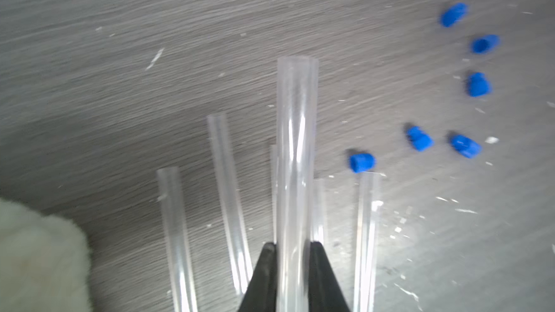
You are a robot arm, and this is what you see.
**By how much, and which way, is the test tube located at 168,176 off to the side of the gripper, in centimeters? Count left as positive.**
10.3

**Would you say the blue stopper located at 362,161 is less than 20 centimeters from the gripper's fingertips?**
yes

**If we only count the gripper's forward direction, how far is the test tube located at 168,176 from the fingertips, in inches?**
3.5

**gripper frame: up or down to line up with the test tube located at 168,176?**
down

